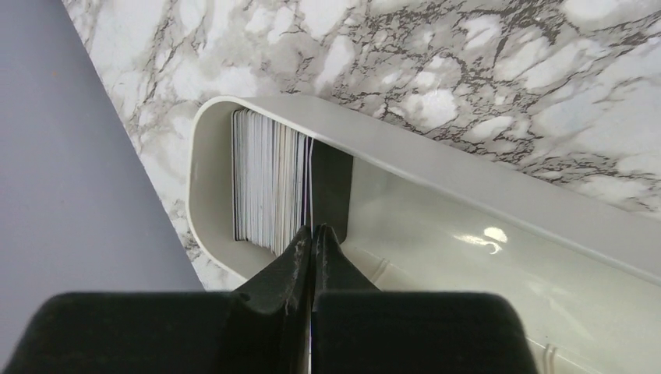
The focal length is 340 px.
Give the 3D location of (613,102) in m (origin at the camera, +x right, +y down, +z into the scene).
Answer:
(0.132, -0.042, 0.158)

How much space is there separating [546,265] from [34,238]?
0.409m

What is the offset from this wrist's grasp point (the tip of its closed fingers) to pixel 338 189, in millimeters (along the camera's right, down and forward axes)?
(10, -20, 64)

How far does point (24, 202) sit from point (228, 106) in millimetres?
264

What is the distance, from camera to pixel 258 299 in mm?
71

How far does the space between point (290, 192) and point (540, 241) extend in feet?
0.469

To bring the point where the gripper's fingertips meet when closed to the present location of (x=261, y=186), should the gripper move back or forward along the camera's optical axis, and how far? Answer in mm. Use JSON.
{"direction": "forward", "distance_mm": 46}

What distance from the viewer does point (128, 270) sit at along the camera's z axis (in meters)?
0.353

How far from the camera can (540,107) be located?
0.565 ft

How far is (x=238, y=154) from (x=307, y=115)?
0.050m

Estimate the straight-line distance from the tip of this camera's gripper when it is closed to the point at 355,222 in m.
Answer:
0.094

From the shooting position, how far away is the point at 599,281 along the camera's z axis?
0.590ft

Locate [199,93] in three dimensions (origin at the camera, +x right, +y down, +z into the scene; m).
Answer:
(-0.113, -0.082, 0.284)

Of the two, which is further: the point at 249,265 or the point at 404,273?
the point at 404,273

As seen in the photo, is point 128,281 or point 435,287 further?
point 128,281

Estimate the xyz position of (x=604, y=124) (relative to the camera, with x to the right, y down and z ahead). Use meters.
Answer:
(0.131, -0.032, 0.162)

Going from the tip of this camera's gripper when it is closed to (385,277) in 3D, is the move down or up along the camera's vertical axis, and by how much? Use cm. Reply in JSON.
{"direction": "down", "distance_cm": 4.1}

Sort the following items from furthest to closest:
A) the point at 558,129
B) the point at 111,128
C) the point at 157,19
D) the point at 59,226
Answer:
the point at 111,128 → the point at 59,226 → the point at 157,19 → the point at 558,129

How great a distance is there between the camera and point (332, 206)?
0.682 ft

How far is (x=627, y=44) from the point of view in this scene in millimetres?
150

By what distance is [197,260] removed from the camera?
34.9 centimetres

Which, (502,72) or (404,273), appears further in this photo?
(404,273)

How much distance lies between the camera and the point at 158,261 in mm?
378

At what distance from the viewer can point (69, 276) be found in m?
0.313

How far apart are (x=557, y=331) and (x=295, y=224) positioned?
0.166m

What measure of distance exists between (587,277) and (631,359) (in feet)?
0.166

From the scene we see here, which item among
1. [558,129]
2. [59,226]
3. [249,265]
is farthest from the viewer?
[59,226]
